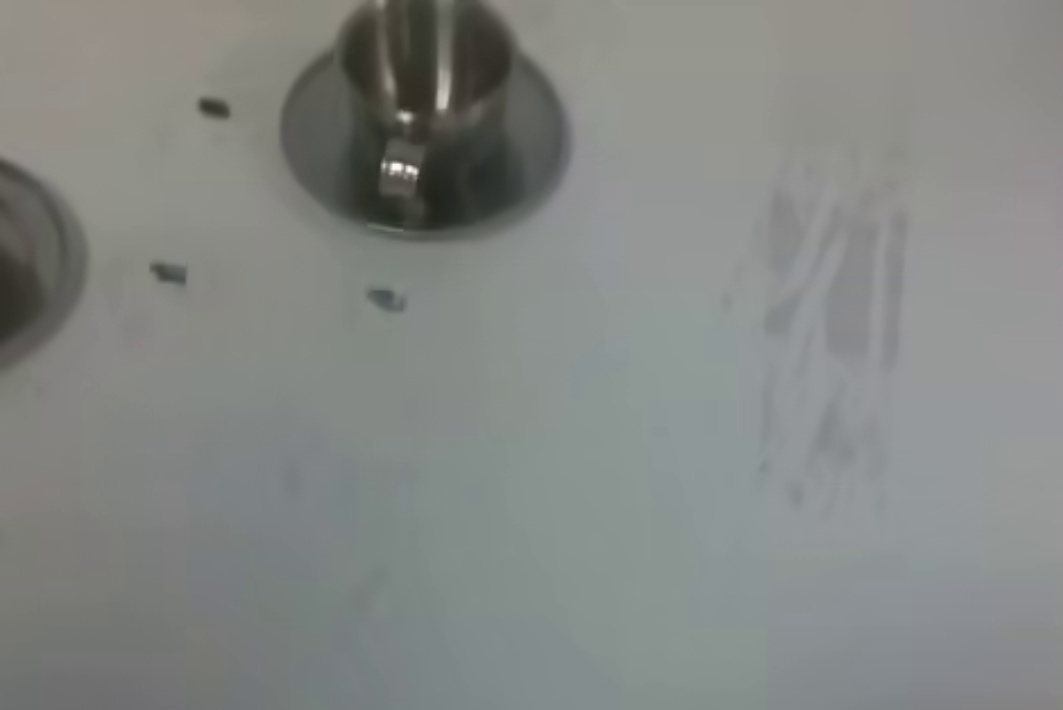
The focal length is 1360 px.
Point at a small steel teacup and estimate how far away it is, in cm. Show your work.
Location: (427, 66)
Opposite edges: (354, 108), (504, 108)
Size in the image = 504 - 354 = 150 px
Actual size: about 4.7 cm
Depth = focal length * actual size / size in the image = 1360 * 4.7 / 150 = 42.6 cm
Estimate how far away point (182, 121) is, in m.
0.472
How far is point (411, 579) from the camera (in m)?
0.388
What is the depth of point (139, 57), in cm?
48.7
